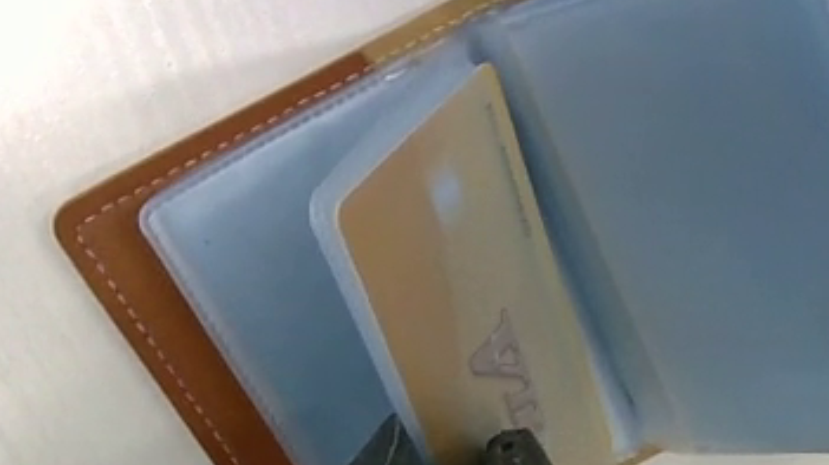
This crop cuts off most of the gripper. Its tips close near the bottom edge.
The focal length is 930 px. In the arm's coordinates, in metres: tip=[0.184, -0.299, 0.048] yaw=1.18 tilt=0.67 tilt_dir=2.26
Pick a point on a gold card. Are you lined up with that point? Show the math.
Gold card: at (449, 251)
Where the gripper would land if lowered straight down: (467, 448)
Error right in the picture ≈ -0.003 m
Error up in the picture ≈ 0.032 m
Picture right, in the arm's axes = (cos(yaw), sin(yaw)) = (cos(1.18), sin(1.18)) = (0.381, 0.925)
Picture up, in the arm's axes = (-sin(yaw), cos(yaw)) = (-0.925, 0.381)
Move = error right × picture right + error up × picture up = -0.003 × (0.381, 0.925) + 0.032 × (-0.925, 0.381) = (-0.031, 0.009) m
Target = tip + move = (0.184, -0.299) + (-0.031, 0.009) = (0.153, -0.290) m
Length of the move = √((-0.031)² + 0.009²) = 0.032 m
Lined up (within 0.02 m)? 0.032 ≥ 0.02, so no
